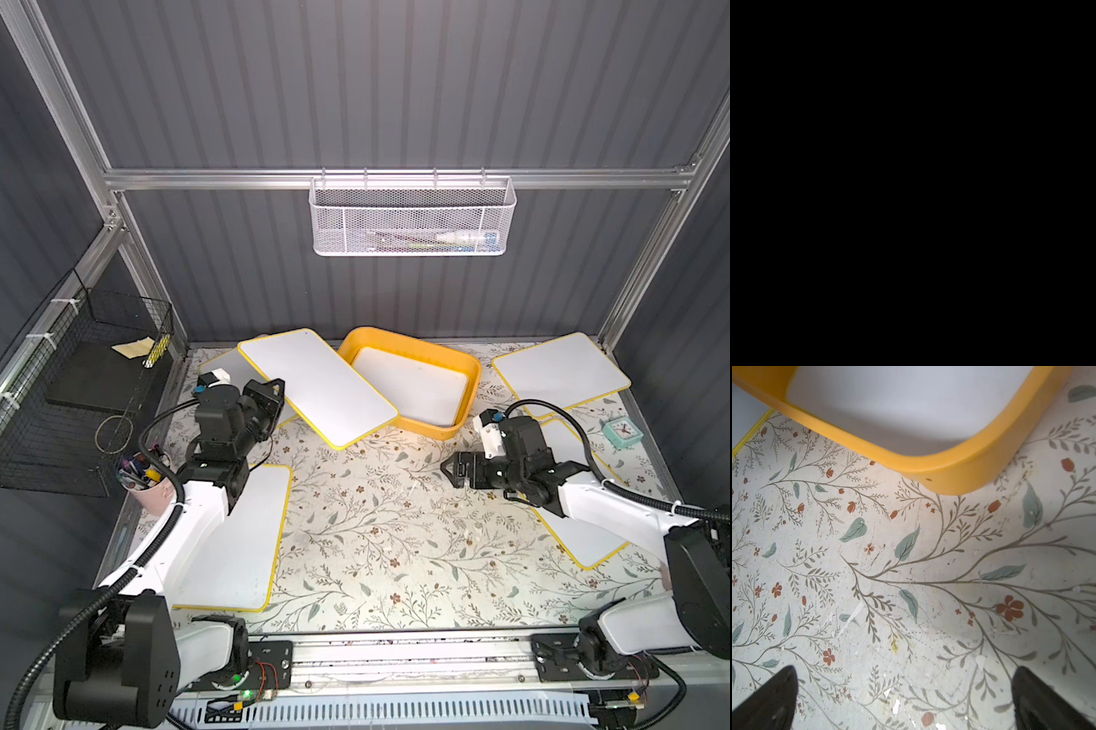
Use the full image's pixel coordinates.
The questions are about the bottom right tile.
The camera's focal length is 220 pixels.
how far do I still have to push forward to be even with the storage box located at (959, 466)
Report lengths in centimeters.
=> 4.9 centimeters.
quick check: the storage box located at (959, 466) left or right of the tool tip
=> Right.
